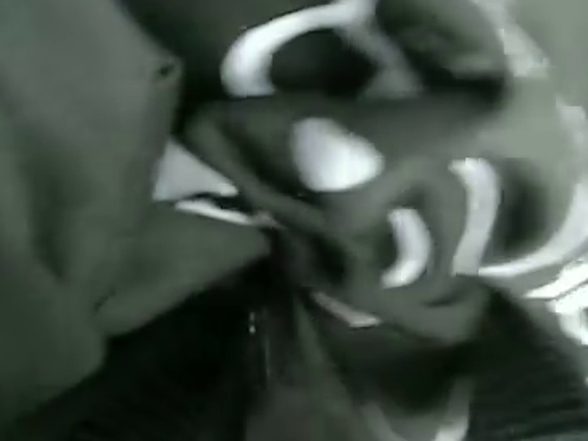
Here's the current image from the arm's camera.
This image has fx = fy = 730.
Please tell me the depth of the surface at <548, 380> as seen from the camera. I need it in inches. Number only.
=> 3.9
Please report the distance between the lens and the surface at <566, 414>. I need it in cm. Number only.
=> 9.2
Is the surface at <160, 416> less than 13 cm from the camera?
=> Yes
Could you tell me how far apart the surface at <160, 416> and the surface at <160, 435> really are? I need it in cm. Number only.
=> 0.4
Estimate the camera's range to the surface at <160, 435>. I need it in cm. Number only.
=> 9.2
